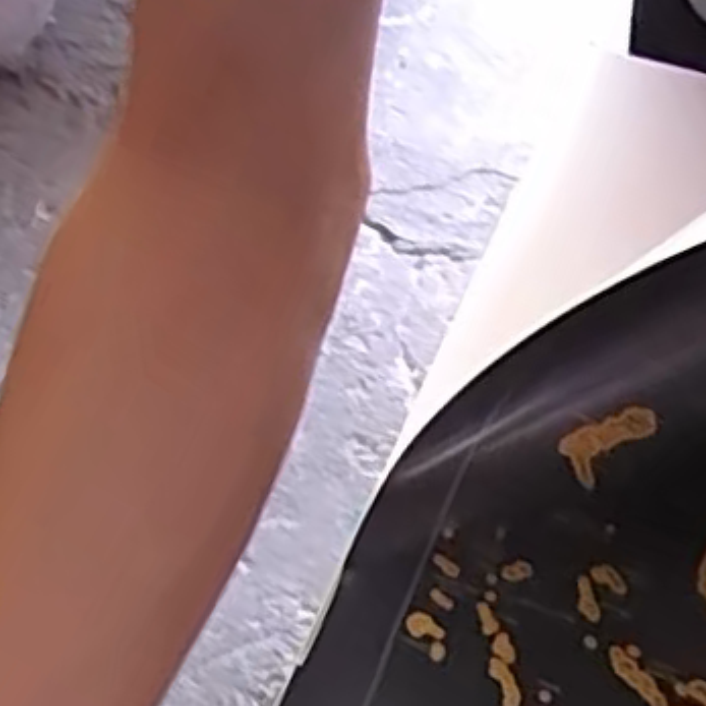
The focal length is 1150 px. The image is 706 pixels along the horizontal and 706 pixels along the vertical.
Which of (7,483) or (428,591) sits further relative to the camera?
(428,591)

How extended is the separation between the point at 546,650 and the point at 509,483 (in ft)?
0.190

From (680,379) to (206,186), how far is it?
19.4 cm

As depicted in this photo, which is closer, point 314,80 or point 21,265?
point 314,80

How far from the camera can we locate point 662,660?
363mm

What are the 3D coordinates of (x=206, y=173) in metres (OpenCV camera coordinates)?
(-0.041, -0.050, 0.315)

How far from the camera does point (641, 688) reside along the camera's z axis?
0.358 meters

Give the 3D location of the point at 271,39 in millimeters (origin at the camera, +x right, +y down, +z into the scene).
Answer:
(-23, -88, 316)

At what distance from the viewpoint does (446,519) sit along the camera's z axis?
39.0 cm

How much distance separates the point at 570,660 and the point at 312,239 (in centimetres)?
15.2

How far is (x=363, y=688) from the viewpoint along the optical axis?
0.358 metres

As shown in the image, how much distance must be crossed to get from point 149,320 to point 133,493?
4.7cm

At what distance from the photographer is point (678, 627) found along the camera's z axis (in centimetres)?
37.1

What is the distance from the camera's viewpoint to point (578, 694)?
35.6 centimetres

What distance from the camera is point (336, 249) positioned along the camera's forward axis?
1.150 feet

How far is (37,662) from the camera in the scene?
304 millimetres

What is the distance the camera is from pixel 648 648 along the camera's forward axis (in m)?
0.366

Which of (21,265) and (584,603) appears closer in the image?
(584,603)

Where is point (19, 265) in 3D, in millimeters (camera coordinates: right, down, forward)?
(-413, -108, 1391)

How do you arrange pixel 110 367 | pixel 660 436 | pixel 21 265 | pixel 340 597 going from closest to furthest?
pixel 110 367, pixel 340 597, pixel 660 436, pixel 21 265

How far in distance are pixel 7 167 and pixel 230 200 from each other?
1365 millimetres

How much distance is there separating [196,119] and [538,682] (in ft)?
0.646

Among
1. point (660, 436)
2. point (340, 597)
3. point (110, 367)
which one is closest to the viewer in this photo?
point (110, 367)
